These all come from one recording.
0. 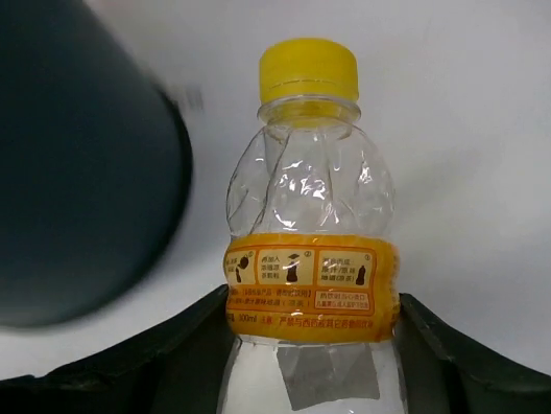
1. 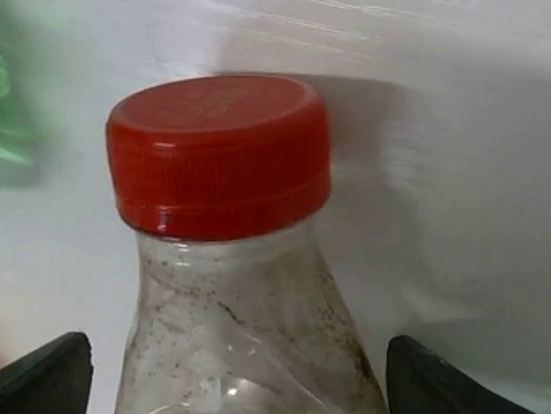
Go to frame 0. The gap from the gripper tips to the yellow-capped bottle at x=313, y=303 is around 0.035 m.
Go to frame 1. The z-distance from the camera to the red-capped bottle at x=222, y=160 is 0.099 m.
